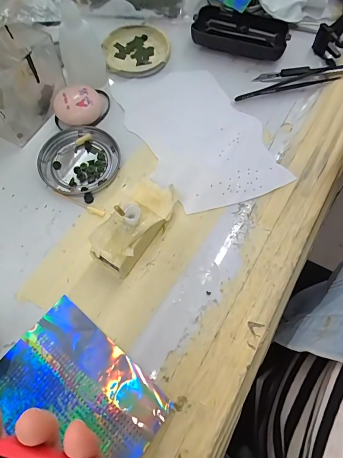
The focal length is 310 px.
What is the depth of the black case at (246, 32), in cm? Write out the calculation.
Endpoints: (191, 23), (286, 45)
Physical span ≈ 11.6 cm
Span in the image = √((286 - 191)² + (45 - 23)²) = 98 px
Depth = focal length × physical span / span in the image = 310 × 11.6 / 98 = 36.7 cm
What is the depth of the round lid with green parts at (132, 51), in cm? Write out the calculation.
Endpoints: (102, 49), (170, 49)
Physical span ≈ 8.2 cm
Span in the image = 170 - 102 = 68 px
Depth = focal length × physical span / span in the image = 310 × 8.2 / 68 = 37.4 cm
